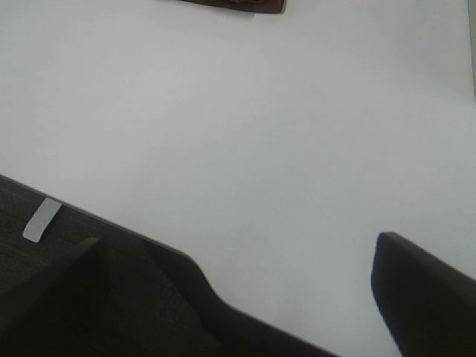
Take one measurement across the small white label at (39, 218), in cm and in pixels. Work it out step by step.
True span ~ 6.3 cm
Edge pixels: (33, 214), (48, 224)
Span in pixels = sqrt((48 - 33)**2 + (224 - 214)**2) = 18 px
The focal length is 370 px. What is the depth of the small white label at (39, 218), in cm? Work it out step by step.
Depth = focal length * true span / span in pixels = 370 * 6.3 / 18 = 129.5 cm
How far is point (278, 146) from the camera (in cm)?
39.3
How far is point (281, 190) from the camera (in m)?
0.370
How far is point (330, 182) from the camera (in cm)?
37.1
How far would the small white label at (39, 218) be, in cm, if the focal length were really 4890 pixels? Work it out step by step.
Depth = focal length * true span / span in pixels = 4890 * 6.3 / 18 = 1711.5 cm
